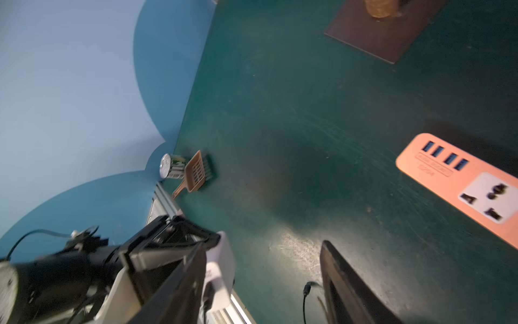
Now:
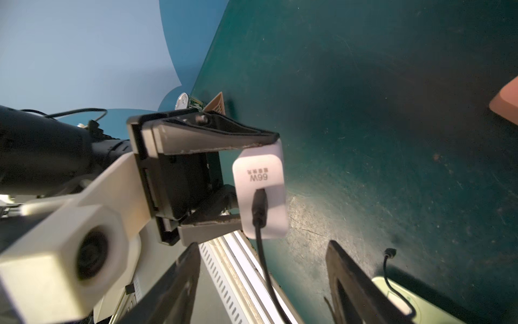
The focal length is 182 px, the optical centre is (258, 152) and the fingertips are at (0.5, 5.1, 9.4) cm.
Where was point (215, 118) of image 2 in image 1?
[180, 225]
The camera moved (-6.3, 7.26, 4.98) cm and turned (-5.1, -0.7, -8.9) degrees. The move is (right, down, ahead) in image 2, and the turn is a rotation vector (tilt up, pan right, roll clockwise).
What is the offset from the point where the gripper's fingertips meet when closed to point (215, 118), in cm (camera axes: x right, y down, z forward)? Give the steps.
In image 1: (180, 225)
Lens distortion: small, but non-square pixels can throw off triangulation
Estimated depth ≈ 16.7 cm
Right of the camera ≈ -4.0 cm
Down from the camera ≈ -2.9 cm
From the fingertips = (right, down, depth) − fingertips = (-4.0, -2.9, 16.7) − (0.5, 5.1, 9.4) = (-4.5, -8.0, 7.3) cm
Would closing now pinch that exact spot? no
